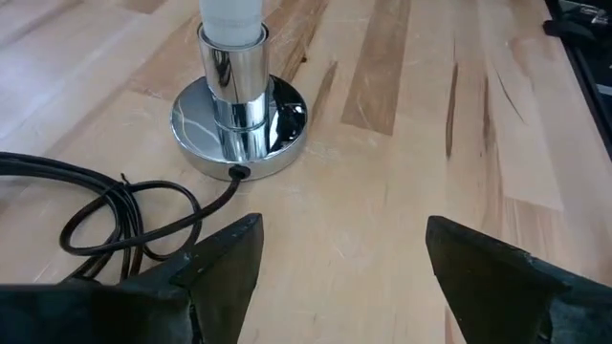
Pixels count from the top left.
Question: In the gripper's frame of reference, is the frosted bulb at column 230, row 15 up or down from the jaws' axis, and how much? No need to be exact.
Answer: Go 8cm up.

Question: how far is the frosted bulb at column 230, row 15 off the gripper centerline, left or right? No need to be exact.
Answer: 5cm left, roughly.

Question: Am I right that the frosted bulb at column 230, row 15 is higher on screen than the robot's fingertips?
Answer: Yes.

